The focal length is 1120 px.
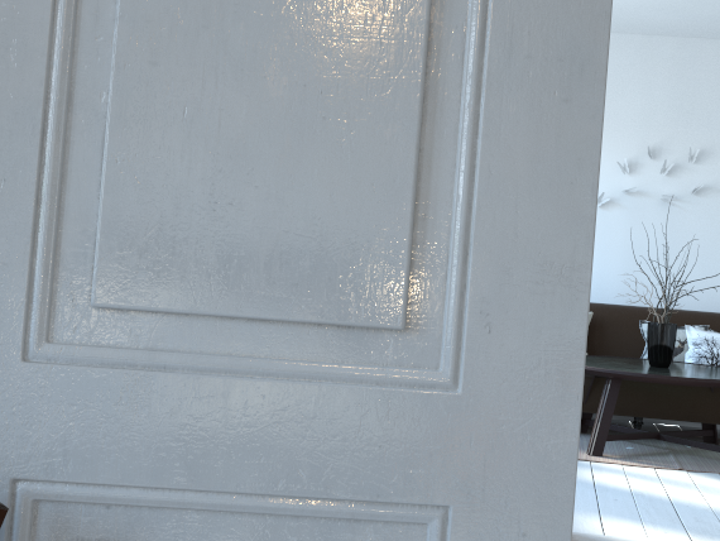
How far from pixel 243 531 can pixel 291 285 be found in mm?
244

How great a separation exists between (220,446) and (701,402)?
631cm

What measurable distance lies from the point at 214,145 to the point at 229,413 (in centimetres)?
26

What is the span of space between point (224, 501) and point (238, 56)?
1.42ft

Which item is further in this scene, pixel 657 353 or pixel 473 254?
pixel 657 353

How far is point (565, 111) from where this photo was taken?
1097mm

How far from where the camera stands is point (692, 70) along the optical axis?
791 cm

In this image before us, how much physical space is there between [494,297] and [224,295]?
26 centimetres

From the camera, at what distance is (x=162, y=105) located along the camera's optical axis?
110 cm

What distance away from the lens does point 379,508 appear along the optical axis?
1.11 m

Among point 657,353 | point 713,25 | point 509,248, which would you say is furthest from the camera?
point 713,25

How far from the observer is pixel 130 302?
1106mm

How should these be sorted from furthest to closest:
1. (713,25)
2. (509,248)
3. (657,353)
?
1. (713,25)
2. (657,353)
3. (509,248)

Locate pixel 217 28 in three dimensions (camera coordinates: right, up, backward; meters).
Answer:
(-0.14, 0.24, -1.10)

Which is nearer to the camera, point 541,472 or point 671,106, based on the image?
point 541,472

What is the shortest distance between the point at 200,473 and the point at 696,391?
249 inches

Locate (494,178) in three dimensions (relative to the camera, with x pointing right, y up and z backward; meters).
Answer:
(0.13, 0.09, -1.10)

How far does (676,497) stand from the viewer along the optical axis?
5238mm

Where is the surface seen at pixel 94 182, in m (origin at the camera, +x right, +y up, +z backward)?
(-0.26, 0.09, -1.11)

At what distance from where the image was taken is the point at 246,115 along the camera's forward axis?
110 centimetres

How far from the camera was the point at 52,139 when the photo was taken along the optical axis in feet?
3.63

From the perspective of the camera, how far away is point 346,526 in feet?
3.65
